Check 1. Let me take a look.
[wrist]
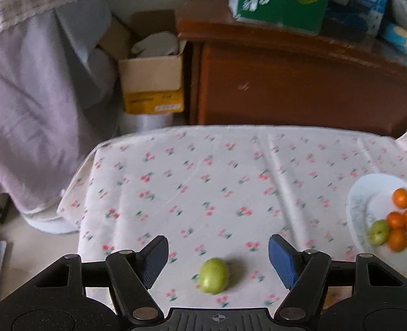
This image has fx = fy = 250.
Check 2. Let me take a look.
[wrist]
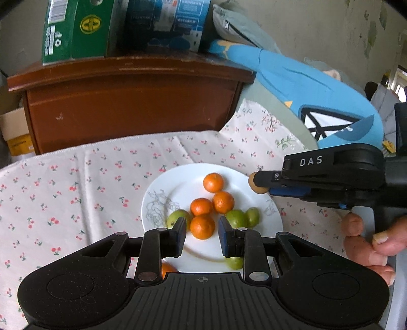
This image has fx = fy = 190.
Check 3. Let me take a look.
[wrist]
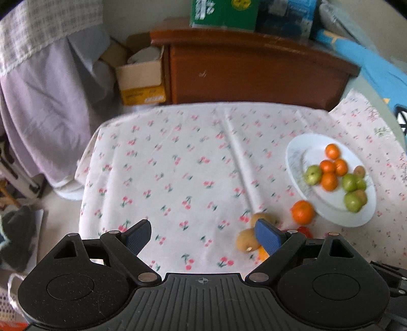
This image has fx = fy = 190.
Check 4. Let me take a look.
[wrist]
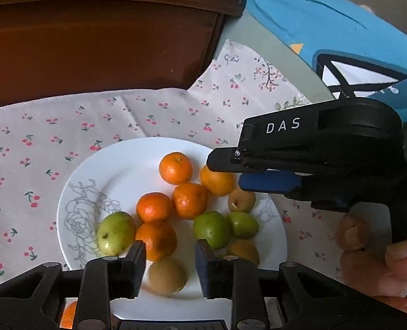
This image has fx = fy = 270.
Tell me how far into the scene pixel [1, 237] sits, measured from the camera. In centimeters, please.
16.5 cm
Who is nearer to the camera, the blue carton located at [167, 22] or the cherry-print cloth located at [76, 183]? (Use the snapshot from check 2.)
the cherry-print cloth
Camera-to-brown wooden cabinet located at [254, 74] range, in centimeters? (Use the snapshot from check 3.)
34.1 cm
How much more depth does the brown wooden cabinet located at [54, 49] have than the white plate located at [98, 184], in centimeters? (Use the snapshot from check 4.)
3.5 cm
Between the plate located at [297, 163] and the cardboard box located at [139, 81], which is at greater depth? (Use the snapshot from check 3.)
the cardboard box
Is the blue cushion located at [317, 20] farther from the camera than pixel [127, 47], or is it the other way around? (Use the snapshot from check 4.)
pixel [127, 47]
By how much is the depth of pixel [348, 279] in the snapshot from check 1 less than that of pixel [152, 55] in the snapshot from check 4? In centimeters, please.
26.9 cm
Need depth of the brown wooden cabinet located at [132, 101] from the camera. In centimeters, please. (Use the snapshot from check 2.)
30.6 cm
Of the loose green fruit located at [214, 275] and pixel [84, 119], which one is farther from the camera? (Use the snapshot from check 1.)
pixel [84, 119]
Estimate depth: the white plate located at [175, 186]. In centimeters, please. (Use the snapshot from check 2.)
28.4 cm
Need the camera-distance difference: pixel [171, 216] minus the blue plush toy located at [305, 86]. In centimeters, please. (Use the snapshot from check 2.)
-5.5 cm
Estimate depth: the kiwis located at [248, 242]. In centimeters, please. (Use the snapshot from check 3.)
19.4 cm
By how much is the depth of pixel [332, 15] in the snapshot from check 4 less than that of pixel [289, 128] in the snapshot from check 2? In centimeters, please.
7.3 cm
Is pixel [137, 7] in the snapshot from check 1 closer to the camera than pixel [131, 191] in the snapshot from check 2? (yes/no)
no
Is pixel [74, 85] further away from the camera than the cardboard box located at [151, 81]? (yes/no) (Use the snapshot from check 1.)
no
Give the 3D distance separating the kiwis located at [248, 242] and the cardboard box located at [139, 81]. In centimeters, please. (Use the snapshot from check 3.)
46.1 cm
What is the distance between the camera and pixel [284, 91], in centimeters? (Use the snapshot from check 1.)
35.5 cm
